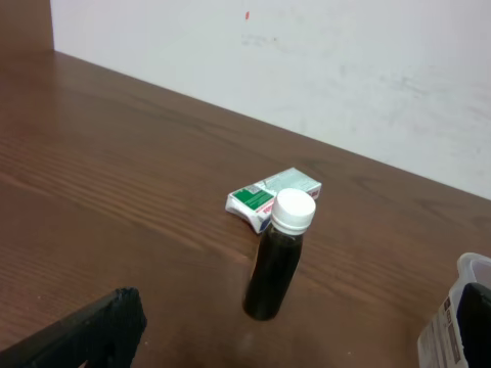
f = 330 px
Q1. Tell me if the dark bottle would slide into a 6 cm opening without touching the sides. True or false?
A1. True

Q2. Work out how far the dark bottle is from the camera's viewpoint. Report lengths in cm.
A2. The camera is 23.0 cm from the dark bottle.

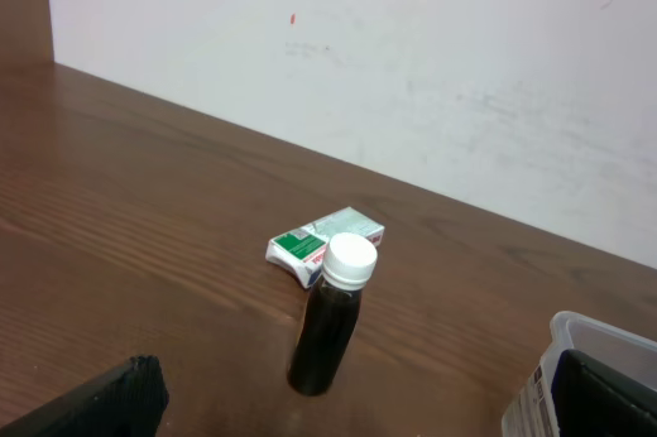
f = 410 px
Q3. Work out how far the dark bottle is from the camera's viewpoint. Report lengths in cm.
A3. The camera is 23.1 cm from the dark bottle.

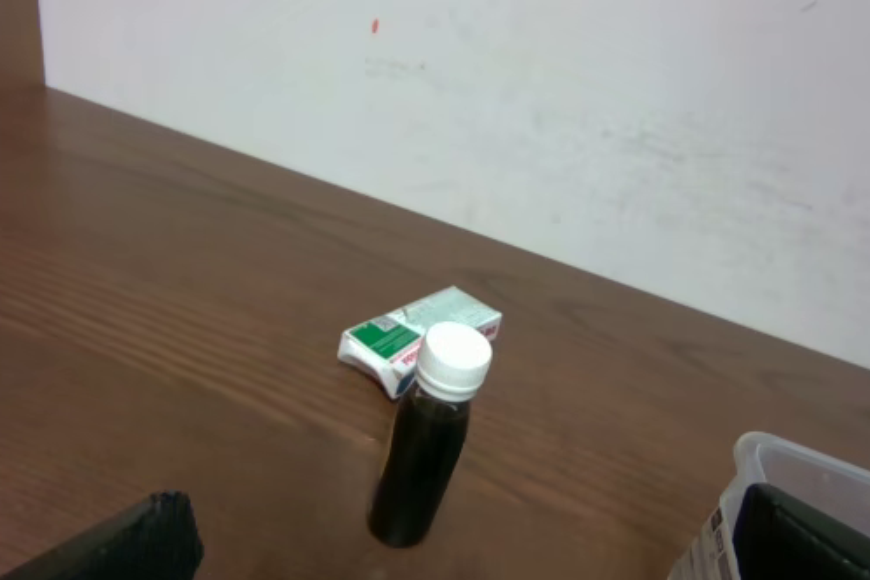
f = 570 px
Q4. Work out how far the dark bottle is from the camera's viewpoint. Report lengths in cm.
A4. The camera is 23.0 cm from the dark bottle.

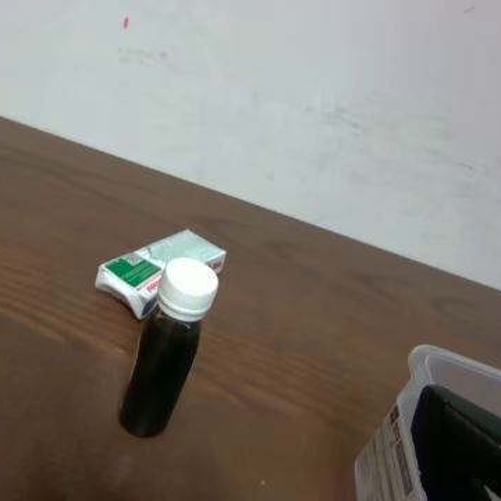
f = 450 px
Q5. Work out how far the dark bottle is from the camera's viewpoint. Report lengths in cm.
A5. The camera is 23.2 cm from the dark bottle.

